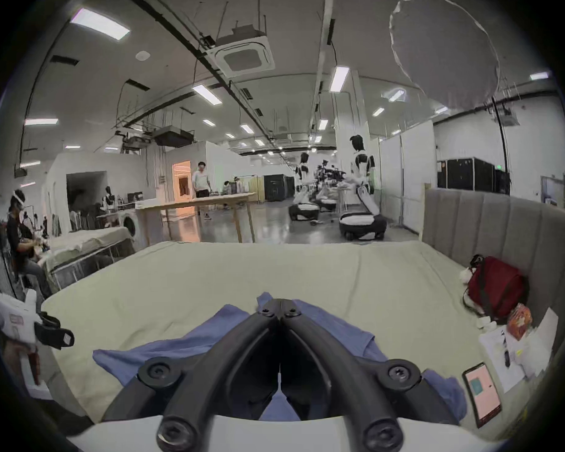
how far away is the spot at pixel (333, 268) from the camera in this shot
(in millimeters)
~714 mm.
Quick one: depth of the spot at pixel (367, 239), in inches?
~91.3 in.
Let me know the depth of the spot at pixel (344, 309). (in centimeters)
~45.2 cm.
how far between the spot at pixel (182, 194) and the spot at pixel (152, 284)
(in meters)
~7.984 m.
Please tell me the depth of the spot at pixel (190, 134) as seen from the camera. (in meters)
~6.144 m.
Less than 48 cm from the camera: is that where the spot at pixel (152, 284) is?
No.
